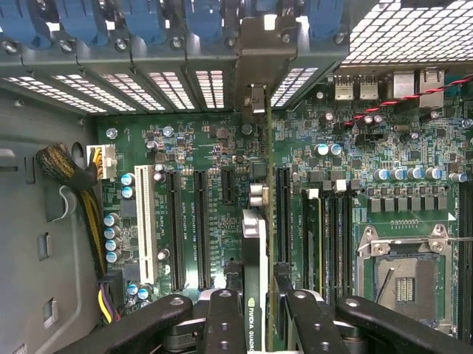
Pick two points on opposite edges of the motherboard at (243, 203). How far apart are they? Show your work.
Actual size: about 27.9 cm
Opposite edges: (102, 198), (467, 213)
Size in pixels = sqrt((467 - 102)^2 + (213 - 198)^2) = 365 px
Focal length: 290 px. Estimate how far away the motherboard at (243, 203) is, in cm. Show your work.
Distance = focal length * actual size / size in pixels = 290 * 27.9 / 365 = 22.2 cm
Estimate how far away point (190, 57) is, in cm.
10.9
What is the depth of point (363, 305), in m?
0.096
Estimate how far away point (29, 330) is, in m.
0.147
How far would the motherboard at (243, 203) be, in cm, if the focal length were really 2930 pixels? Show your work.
Distance = focal length * actual size / size in pixels = 2930 * 27.9 / 365 = 224.0 cm
